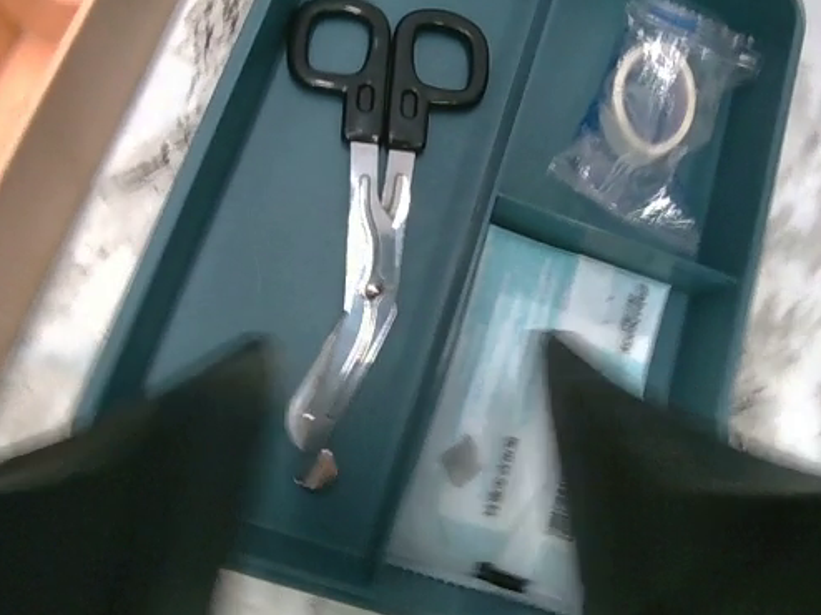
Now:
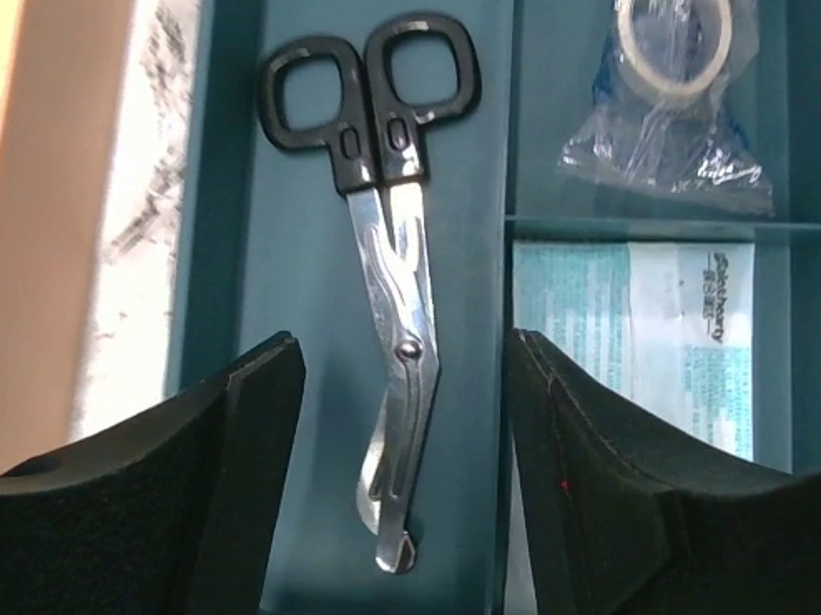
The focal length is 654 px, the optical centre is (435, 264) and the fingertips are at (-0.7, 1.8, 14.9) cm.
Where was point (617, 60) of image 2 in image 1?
[604, 109]
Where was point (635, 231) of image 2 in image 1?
[587, 245]
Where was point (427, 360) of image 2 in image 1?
[385, 303]
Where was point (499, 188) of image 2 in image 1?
[482, 177]
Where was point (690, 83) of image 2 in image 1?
[655, 146]
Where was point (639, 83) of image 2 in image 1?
[615, 133]
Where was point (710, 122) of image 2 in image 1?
[667, 176]
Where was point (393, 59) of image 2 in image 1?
[418, 42]
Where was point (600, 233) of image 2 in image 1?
[560, 239]
